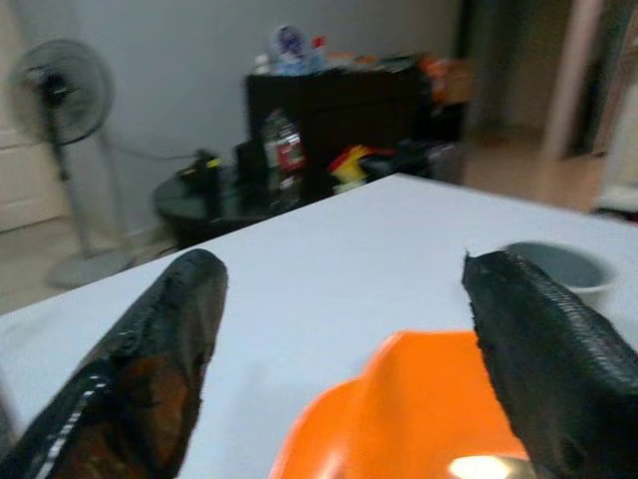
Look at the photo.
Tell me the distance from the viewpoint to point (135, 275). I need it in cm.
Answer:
47.0 cm
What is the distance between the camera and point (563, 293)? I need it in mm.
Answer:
71 mm
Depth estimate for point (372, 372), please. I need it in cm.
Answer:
19.1 cm
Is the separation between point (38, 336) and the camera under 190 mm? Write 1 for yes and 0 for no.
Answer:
0
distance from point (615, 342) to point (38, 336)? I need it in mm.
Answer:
457 mm
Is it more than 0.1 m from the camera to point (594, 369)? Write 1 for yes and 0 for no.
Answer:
0
